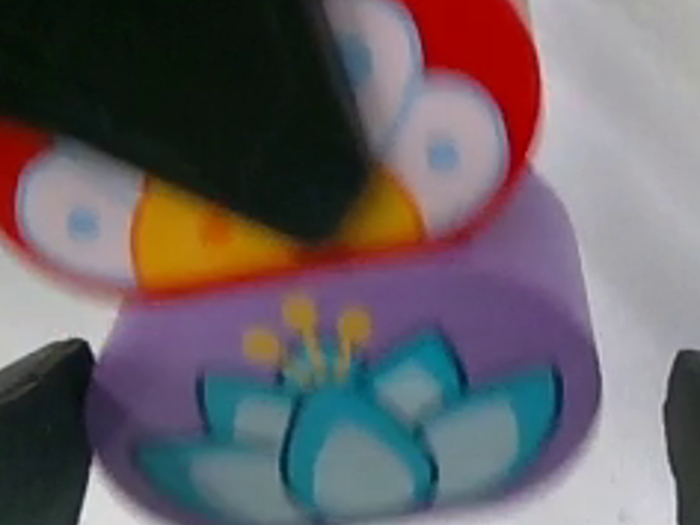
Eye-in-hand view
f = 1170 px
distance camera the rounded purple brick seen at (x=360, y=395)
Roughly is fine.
5 inches
